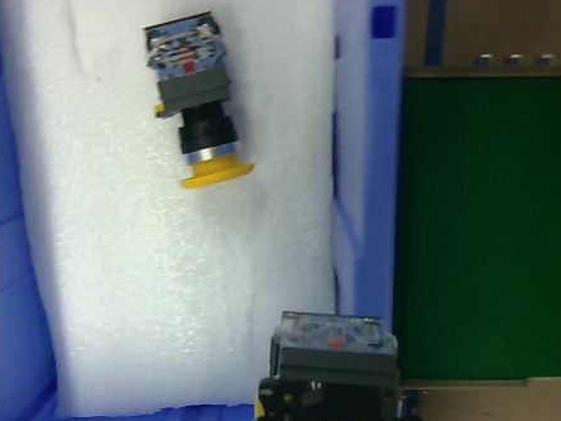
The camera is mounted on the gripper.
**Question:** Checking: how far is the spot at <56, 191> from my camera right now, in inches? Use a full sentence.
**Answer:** Seen from the camera, the spot at <56, 191> lies at a depth of 12.6 inches.

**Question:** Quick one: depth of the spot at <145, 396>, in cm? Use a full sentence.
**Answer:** The spot at <145, 396> is at a depth of 34.0 centimetres.

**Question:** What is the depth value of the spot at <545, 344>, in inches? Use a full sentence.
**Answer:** The spot at <545, 344> is at a depth of 11.5 inches.

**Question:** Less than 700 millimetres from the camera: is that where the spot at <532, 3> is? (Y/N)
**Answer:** Y

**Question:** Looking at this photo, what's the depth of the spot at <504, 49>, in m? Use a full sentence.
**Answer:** The z-distance from the camera to the spot at <504, 49> is 0.333 metres.

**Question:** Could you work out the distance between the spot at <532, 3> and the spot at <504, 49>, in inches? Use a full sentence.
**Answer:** The spot at <504, 49> lies at a distance from the spot at <532, 3> of about 1.1 inches.

